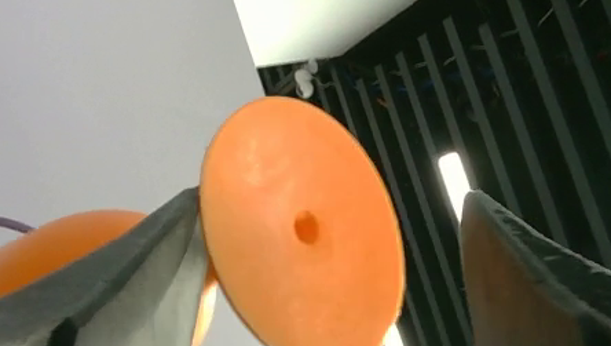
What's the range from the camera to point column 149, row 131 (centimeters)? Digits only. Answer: 99.0
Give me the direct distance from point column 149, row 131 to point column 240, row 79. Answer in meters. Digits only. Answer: 0.201
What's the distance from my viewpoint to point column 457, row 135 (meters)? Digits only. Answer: 2.265
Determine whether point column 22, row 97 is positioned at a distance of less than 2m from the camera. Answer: yes
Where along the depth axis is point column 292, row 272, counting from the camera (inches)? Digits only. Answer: 5.9
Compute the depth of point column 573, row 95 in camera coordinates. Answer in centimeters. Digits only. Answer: 181.8
